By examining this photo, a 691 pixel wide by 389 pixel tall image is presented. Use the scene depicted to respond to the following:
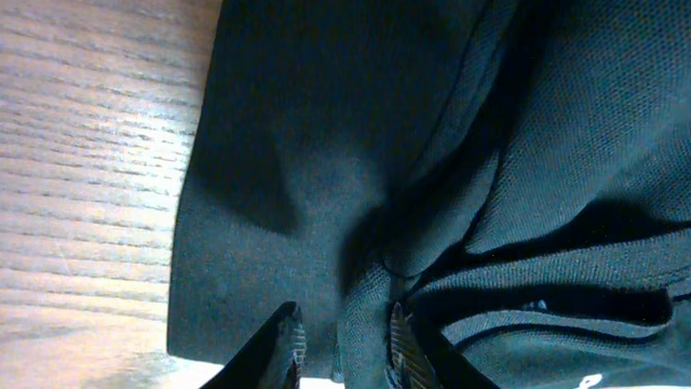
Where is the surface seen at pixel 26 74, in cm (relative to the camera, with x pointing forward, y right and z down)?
(8.3, -7.7, -2.9)

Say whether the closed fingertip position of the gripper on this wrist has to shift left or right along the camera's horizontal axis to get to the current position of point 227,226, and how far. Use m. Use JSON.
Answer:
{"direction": "left", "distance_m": 0.037}

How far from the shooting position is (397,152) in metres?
0.10

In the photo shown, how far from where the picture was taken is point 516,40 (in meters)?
0.09

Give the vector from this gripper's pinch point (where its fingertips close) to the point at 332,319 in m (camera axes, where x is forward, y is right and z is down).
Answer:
(0.037, -0.005, 0.013)

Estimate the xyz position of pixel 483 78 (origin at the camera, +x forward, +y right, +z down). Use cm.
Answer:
(9.2, 3.5, -3.1)

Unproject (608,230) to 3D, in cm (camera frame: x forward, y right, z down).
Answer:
(10.8, 8.1, 1.1)

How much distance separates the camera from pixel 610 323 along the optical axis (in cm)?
11.1

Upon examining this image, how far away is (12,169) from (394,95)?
104 millimetres

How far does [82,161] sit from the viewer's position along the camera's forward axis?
95 millimetres

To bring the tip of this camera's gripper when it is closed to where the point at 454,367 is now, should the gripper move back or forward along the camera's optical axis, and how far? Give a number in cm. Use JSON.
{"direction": "back", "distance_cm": 3.4}

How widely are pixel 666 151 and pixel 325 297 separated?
0.11m

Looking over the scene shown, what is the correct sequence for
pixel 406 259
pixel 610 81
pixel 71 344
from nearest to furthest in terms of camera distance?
pixel 610 81, pixel 406 259, pixel 71 344

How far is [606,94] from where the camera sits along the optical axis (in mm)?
78

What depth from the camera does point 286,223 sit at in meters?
0.11

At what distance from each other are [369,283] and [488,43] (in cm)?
7.2

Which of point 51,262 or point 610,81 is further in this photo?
point 51,262

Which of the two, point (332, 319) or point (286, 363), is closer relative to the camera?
point (286, 363)

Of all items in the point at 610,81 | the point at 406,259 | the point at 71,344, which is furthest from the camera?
the point at 71,344

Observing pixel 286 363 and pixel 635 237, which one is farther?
pixel 635 237

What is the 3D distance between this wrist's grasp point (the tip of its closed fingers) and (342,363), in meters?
0.03

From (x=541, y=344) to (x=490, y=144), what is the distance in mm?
77

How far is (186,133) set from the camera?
9.6 cm

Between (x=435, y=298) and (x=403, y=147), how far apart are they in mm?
48

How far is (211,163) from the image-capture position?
0.325 feet

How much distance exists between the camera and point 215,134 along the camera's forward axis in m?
0.10

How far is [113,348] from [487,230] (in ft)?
0.45
